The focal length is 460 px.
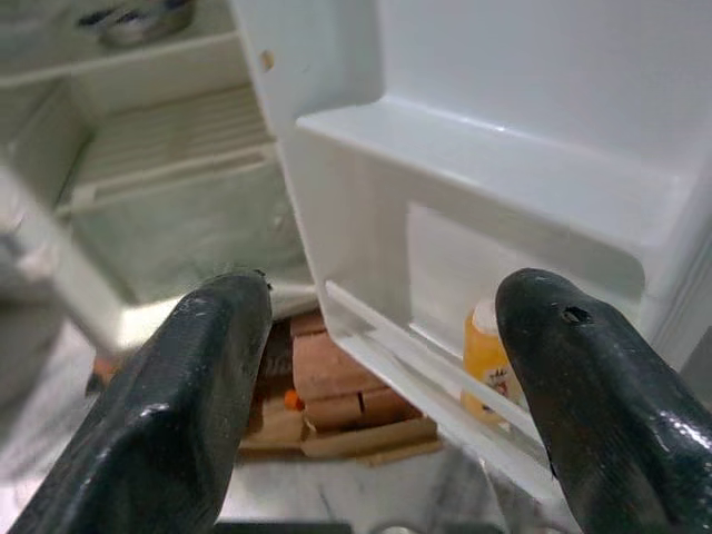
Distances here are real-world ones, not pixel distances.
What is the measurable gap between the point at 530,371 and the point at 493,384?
1.228 ft

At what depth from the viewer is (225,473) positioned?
0.073 metres

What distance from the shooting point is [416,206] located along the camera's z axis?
0.461 m

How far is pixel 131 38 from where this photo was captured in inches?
22.86

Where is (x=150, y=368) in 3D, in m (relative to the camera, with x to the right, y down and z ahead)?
(-0.029, 0.014, 0.062)

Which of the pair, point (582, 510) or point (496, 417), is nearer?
point (582, 510)

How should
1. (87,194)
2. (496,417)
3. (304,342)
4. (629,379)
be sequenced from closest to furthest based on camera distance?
(629,379) < (496,417) < (87,194) < (304,342)

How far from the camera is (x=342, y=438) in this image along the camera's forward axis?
2.632 feet

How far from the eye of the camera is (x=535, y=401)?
86 mm

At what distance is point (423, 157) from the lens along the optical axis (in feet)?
1.076

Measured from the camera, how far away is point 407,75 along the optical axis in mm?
358

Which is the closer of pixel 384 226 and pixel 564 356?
pixel 564 356

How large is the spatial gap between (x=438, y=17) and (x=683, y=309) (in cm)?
23.7

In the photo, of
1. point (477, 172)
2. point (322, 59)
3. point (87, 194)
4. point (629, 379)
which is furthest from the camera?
point (87, 194)

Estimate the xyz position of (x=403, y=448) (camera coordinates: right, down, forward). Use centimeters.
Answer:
(8.3, 33.6, 82.6)

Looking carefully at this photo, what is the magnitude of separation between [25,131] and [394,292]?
58.2 cm

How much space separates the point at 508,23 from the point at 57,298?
2.191 ft

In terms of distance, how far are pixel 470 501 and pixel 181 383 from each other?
81.9cm

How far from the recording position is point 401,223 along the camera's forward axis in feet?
1.625

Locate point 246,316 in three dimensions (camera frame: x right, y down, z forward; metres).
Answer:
(-0.020, 0.009, 0.083)

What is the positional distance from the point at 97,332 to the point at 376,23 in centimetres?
63.3

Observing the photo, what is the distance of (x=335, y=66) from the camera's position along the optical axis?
1.275ft

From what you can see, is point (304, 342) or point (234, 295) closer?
point (234, 295)
